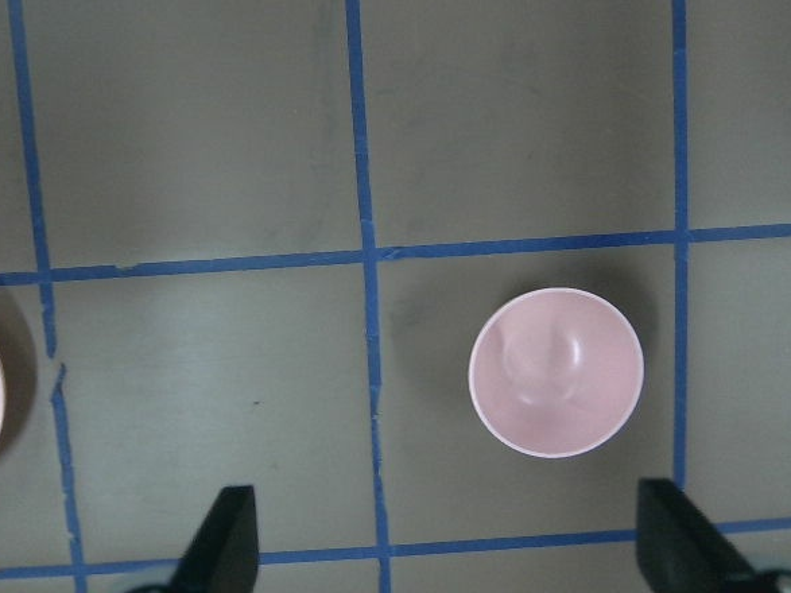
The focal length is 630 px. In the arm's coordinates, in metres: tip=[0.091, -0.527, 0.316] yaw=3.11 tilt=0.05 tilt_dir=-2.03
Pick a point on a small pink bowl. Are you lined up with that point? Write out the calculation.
Small pink bowl: pixel (557, 367)
Where the gripper would land: (407, 323)
Gap right in the image ≈ 0.114 m
Gap up in the image ≈ -0.036 m
Image right, in the arm's axes = (cos(yaw), sin(yaw)) = (cos(3.11), sin(3.11)) = (-1.000, 0.032)
Image up, in the arm's axes = (-sin(yaw), cos(yaw)) = (-0.032, -1.000)
Move = gap right · image right + gap up · image up = 0.114 · (-1.000, 0.032) + (-0.036) · (-0.032, -1.000) = (-0.113, 0.040) m
Goal = tip + move = (0.091, -0.527) + (-0.113, 0.040) = (-0.022, -0.487) m
Distance to move = √((-0.113)² + 0.040²) = 0.120 m
Lined up (within 0.02 m)? 0.120 ≥ 0.02, so no
